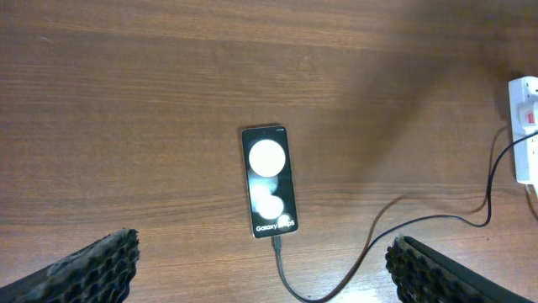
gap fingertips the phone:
324 millimeters.
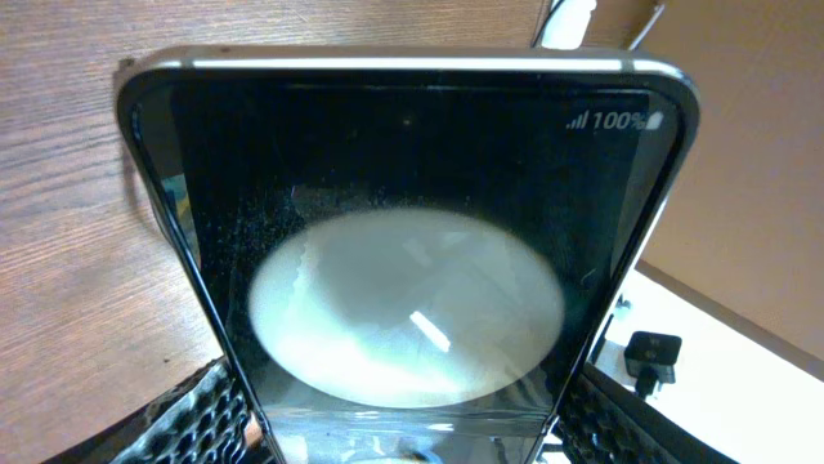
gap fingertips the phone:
52 millimeters.
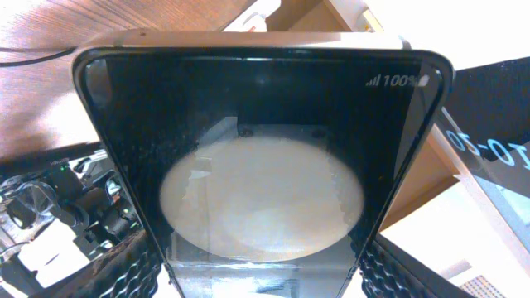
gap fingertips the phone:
51 millimeters.
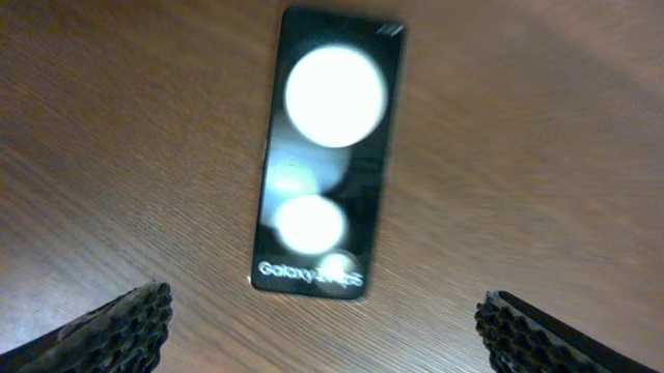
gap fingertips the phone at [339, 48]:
158 millimeters.
